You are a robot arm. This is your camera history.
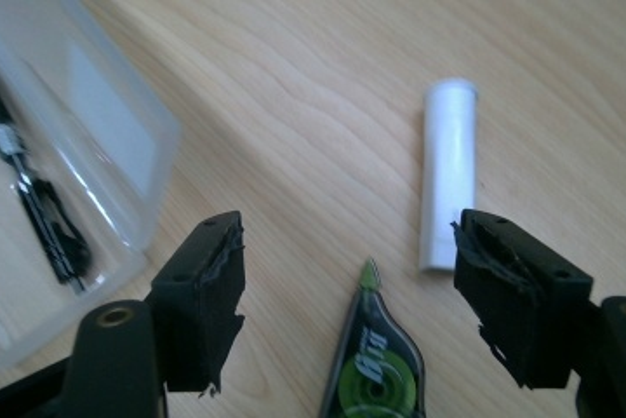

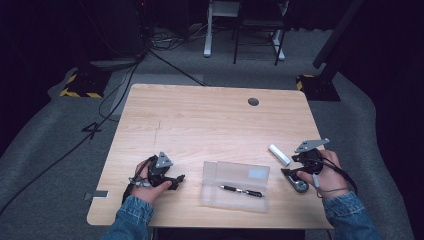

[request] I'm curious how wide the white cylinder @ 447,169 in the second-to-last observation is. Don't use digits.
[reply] One inch
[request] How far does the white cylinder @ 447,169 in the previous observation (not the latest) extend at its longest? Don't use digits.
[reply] Four inches
